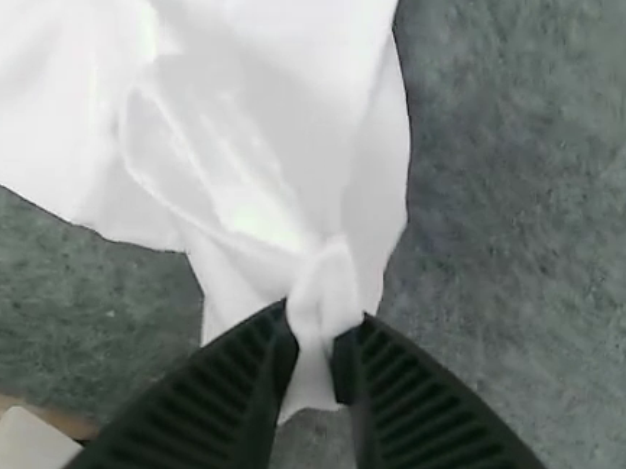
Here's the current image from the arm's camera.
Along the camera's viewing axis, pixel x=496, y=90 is 27.9cm out.
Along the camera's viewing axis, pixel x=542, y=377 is 30.5cm out.
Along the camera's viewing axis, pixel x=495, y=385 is 30.0cm out.
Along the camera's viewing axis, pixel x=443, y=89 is 27.4cm out.
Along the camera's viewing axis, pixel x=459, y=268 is 28.7cm out.
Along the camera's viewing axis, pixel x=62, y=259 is 25.0cm out.
